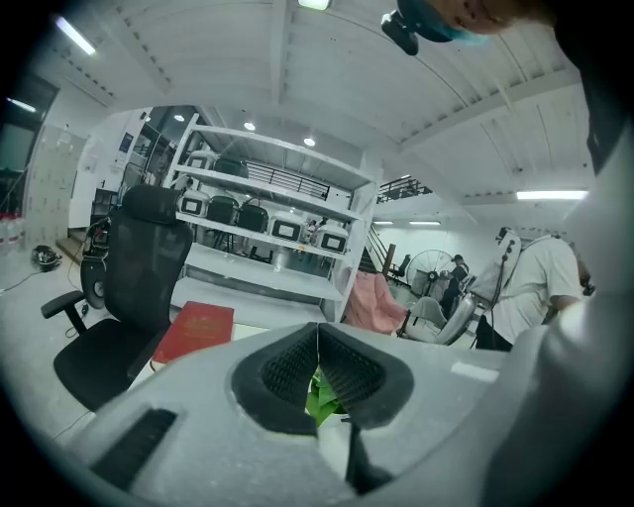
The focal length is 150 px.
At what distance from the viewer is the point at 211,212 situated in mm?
1232

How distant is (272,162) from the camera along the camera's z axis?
5.335 feet

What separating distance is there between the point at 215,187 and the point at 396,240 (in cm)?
616.6

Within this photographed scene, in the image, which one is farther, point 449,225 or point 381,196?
point 381,196

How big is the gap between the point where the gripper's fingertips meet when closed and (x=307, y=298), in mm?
2091

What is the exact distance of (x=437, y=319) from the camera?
4.671ft

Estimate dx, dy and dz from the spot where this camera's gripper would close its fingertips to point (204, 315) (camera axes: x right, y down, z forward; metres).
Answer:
(-0.352, 0.150, 0.266)

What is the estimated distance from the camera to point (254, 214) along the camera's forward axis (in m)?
1.381

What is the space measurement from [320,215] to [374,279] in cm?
119.0

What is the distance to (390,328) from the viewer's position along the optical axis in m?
1.435

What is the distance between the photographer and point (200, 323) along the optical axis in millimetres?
338

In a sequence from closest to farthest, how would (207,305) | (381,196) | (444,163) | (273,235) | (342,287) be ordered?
1. (207,305)
2. (273,235)
3. (342,287)
4. (444,163)
5. (381,196)

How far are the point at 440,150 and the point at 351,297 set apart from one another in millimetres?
2552

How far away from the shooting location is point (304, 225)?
51.66 inches

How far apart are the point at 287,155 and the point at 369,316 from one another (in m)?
1.843

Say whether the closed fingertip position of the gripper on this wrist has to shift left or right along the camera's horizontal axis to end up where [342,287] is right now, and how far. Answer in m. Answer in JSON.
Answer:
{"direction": "right", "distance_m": 0.275}

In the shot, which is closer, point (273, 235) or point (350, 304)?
point (273, 235)

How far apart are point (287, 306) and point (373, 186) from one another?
5.813 feet

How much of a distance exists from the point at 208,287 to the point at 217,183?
1.286 metres

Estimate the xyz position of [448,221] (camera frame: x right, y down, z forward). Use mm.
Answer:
(4114, -885, 3753)

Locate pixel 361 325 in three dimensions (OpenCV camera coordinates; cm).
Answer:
(48.0, 82.0, 148.0)

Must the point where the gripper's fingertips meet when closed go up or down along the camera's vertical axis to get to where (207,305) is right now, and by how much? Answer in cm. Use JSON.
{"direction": "down", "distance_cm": 13.7}

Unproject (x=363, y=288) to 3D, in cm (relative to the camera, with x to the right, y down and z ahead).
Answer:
(61.1, 51.5, 188.4)

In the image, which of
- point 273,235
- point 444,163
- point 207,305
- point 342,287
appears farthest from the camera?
point 444,163

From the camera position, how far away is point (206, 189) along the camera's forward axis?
1558mm

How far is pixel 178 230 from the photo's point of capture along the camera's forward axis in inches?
20.57

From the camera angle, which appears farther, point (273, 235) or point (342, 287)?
point (342, 287)
